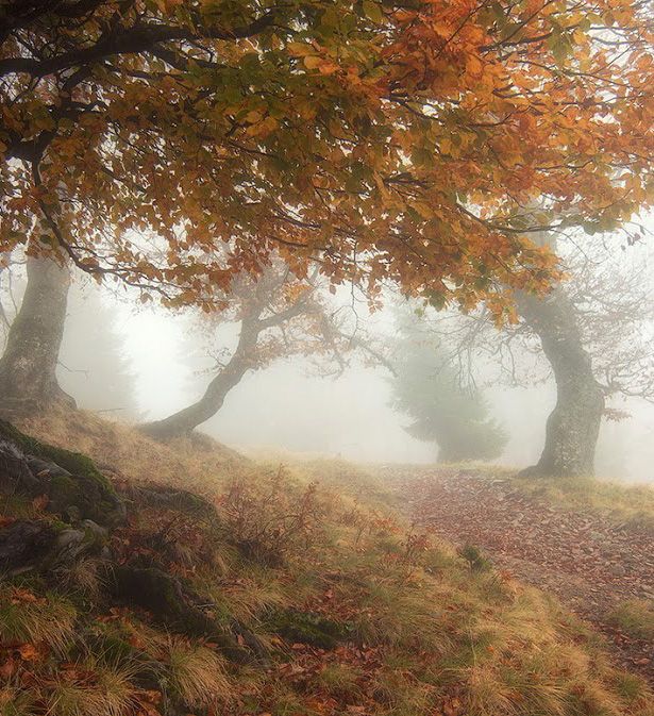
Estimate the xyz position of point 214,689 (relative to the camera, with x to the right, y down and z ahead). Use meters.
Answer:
(-0.77, 2.27, 3.19)

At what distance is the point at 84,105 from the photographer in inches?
154

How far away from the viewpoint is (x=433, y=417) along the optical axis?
23.8 m

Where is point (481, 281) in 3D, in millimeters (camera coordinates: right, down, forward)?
(1349, -670, 4070)

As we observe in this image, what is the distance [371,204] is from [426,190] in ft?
1.54

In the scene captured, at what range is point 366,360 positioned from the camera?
61.6ft

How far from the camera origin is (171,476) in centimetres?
908

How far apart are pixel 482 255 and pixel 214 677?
383 cm

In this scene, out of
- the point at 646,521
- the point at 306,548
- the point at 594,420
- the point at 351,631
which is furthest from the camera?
the point at 594,420

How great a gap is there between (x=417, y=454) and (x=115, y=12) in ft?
154

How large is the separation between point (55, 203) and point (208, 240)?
1.73m

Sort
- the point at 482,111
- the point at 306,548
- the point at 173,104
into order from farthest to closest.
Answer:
the point at 306,548
the point at 173,104
the point at 482,111

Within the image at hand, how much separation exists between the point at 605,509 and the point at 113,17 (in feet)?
36.2

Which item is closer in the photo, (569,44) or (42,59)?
(569,44)

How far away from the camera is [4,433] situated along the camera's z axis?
509cm

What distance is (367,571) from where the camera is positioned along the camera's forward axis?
227 inches

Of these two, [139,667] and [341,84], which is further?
[139,667]

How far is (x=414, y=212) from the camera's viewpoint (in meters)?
3.38

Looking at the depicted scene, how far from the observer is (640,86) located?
3.59 m

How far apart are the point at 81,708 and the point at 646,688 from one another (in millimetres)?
4702

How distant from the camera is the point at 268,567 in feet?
17.0

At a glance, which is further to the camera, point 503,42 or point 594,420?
point 594,420

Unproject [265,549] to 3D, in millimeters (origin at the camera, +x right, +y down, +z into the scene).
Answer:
(-707, 2194, 5332)
